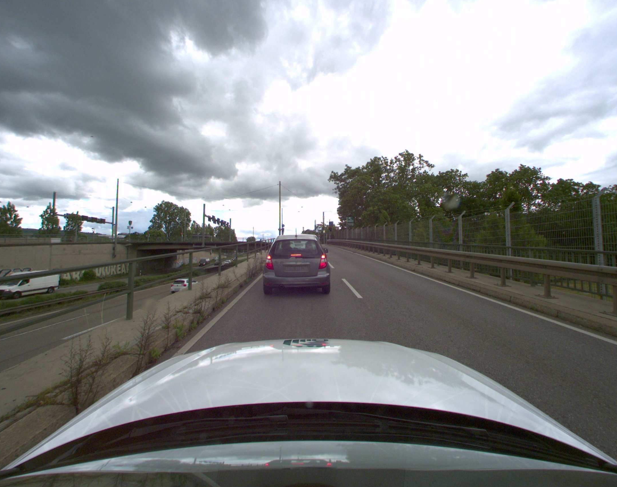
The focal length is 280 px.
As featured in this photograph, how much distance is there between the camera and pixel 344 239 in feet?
110

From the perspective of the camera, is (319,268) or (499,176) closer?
(319,268)

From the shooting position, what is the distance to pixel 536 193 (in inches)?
2121

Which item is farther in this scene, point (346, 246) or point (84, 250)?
point (84, 250)

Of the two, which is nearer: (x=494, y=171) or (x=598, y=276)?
(x=598, y=276)

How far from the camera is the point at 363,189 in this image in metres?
36.2

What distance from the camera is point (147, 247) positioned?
56.8 metres

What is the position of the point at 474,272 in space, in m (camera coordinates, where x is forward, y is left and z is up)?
(9.77, -5.79, -0.98)

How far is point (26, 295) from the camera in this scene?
28.3 metres

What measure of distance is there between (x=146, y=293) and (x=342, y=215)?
90.7 feet

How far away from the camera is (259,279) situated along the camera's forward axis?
9.66m

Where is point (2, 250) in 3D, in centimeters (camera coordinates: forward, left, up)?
(3098, 3509, -82)

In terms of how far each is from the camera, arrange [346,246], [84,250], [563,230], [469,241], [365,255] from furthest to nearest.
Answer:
1. [84,250]
2. [346,246]
3. [365,255]
4. [469,241]
5. [563,230]

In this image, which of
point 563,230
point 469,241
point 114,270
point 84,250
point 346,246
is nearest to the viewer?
point 563,230

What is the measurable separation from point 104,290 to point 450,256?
100ft

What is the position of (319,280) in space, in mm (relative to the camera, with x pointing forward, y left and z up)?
(6886, -273, -915)

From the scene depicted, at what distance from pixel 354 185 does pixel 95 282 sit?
42188mm

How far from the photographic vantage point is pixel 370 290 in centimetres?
769

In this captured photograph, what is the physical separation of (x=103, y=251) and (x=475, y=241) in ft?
185

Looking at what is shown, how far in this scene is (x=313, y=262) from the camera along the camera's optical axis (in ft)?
22.7

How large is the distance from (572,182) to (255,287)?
250 ft

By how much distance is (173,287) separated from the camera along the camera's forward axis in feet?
87.8

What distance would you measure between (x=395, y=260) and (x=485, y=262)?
21.8 ft
